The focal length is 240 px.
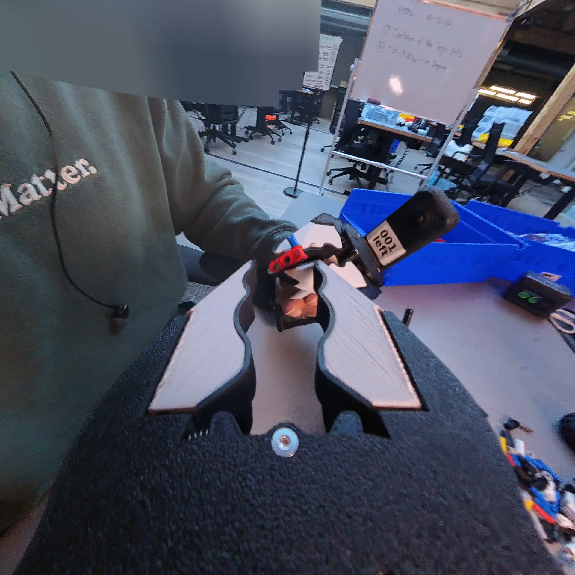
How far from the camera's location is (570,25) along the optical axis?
432.5cm

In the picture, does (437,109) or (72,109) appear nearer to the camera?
(72,109)

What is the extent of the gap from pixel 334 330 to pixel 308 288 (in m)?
0.07

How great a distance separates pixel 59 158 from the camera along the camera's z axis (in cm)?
16.6

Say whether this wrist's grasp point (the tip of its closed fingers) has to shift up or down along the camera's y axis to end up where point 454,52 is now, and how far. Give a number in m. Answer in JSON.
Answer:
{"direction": "up", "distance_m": 1.670}

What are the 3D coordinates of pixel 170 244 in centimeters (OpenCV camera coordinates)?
(-13.9, -5.1, 28.7)

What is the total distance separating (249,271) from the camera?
12.2 centimetres

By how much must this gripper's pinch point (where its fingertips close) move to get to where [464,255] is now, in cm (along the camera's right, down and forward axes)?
(31.0, -4.2, 26.9)

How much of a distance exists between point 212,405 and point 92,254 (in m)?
0.19

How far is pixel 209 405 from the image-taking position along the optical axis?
2.48 inches

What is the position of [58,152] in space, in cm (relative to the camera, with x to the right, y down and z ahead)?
(-15.7, -9.3, 16.5)

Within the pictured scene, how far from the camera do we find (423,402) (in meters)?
0.06

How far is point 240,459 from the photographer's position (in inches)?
1.93

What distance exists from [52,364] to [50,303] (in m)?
0.04

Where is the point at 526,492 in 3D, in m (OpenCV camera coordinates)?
(0.222, 0.191, 0.225)

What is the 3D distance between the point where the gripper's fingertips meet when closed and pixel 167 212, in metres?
0.20

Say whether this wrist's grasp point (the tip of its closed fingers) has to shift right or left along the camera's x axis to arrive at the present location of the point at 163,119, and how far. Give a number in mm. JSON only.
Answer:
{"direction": "left", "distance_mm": 142}

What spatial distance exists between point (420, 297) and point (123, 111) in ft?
1.58

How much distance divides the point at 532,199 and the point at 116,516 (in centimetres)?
649.6

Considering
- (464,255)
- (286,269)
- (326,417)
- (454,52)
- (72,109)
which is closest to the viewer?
(286,269)

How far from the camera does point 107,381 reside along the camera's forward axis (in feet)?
0.66

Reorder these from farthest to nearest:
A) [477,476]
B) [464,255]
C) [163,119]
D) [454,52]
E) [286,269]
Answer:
1. [454,52]
2. [464,255]
3. [163,119]
4. [286,269]
5. [477,476]

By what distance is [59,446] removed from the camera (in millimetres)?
162

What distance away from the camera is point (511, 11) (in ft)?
15.92

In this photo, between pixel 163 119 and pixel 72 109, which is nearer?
pixel 72 109

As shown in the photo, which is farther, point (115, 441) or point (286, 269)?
point (286, 269)

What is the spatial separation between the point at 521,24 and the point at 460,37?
5743 millimetres
